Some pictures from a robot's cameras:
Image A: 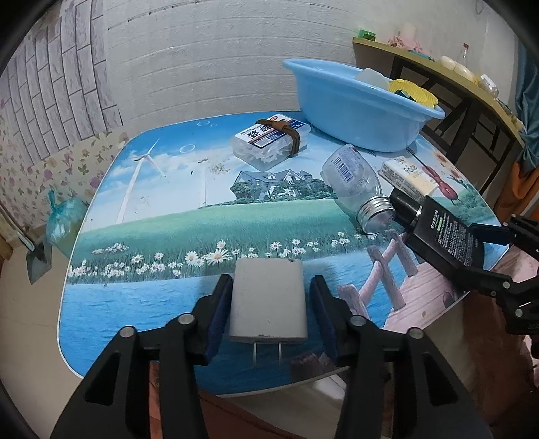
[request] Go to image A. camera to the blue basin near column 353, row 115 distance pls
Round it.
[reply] ~20 centimeters
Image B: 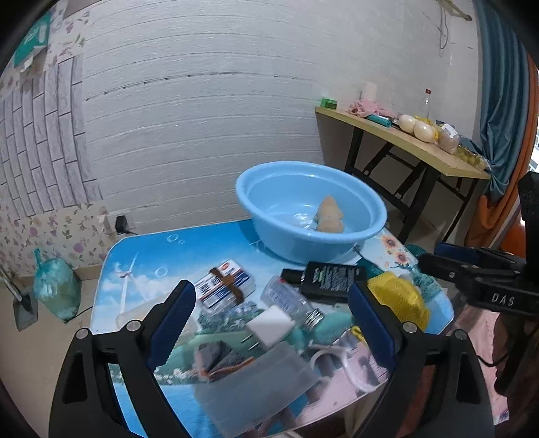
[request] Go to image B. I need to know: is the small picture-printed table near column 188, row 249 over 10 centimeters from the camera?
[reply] Yes
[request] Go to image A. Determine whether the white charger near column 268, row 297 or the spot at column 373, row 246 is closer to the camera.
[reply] The white charger near column 268, row 297
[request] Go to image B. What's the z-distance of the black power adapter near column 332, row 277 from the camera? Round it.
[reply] ~26 centimeters
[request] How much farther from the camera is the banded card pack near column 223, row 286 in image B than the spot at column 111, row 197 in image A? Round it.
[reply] 7 centimeters
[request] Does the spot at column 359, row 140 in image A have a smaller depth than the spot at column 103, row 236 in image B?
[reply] Yes
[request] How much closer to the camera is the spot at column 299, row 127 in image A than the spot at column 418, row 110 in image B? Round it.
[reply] 52 centimeters
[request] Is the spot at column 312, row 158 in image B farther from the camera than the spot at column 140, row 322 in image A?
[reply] Yes
